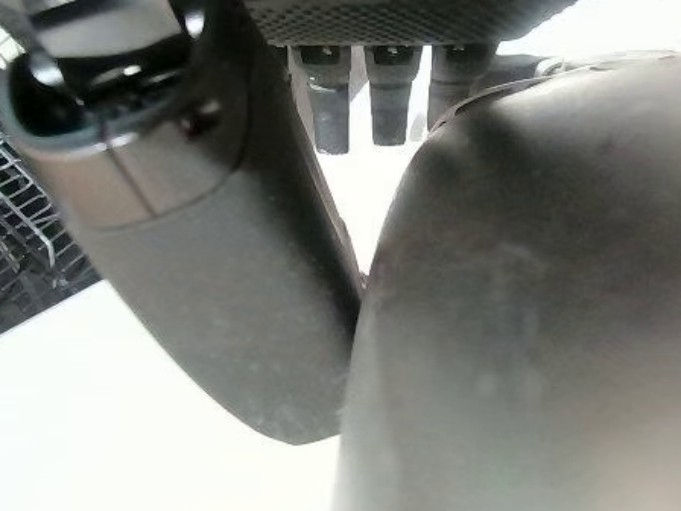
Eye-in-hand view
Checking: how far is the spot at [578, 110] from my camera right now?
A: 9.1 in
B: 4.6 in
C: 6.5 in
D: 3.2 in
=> D
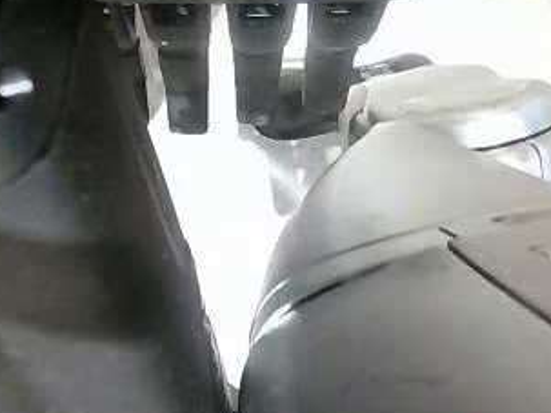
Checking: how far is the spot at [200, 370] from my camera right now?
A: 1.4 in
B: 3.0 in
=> B
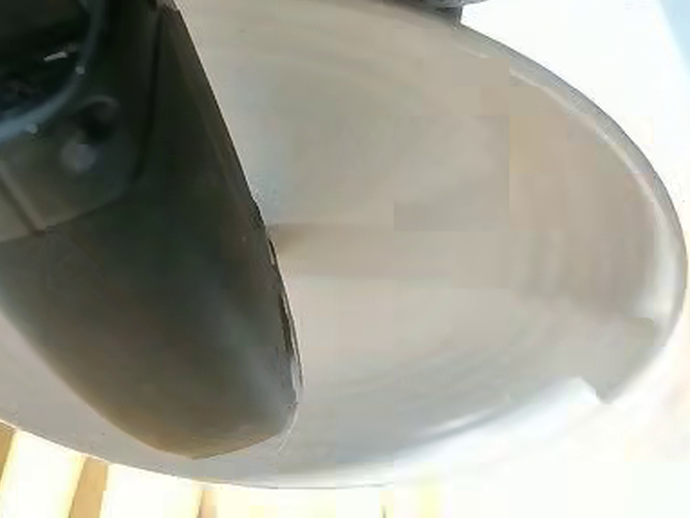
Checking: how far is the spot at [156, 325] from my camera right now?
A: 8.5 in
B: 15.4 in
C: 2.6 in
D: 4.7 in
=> C
